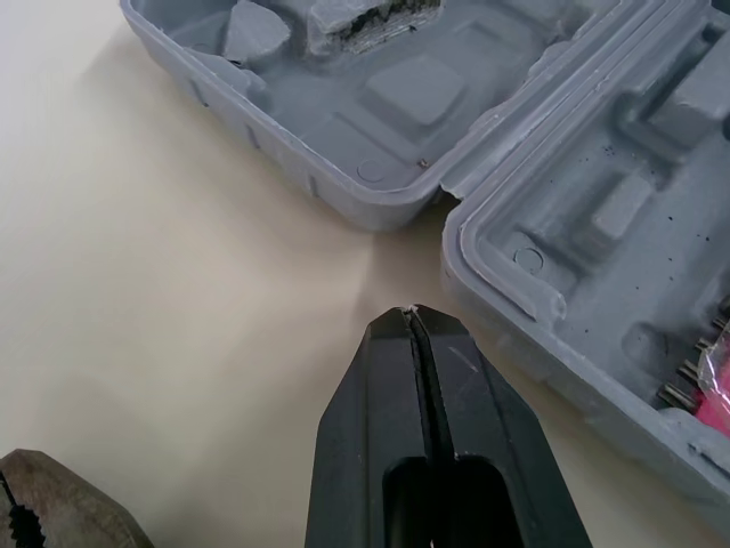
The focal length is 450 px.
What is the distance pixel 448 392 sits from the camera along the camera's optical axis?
0.064 meters

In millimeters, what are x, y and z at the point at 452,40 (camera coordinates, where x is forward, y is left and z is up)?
(157, -30, 83)

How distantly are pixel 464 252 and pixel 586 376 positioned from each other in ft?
0.114

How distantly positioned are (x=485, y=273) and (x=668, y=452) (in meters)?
0.047

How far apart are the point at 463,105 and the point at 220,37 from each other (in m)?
0.085

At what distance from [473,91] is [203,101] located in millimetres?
86

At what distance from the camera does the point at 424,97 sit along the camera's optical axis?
140 mm

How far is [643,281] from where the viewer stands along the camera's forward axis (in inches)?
4.56

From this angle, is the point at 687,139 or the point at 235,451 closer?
the point at 235,451

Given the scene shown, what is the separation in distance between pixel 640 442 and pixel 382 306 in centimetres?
6.1

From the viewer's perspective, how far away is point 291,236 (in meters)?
0.122

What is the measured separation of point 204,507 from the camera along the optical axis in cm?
9.1

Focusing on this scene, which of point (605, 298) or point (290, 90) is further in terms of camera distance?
point (290, 90)

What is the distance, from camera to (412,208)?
109 mm

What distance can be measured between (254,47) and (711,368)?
15.2 centimetres

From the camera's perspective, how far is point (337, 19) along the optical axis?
150 mm

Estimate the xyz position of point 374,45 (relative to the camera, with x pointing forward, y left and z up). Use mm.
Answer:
(150, -2, 77)

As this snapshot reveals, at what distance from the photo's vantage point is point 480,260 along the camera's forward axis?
98 millimetres

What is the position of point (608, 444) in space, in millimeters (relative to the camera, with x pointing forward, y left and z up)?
(100, -54, -38)

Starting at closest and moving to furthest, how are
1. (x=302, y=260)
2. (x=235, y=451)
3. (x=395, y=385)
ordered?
(x=395, y=385) → (x=235, y=451) → (x=302, y=260)

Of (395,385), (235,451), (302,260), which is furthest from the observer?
(302,260)

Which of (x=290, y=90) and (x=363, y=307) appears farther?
(x=290, y=90)

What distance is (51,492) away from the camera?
7.8 centimetres
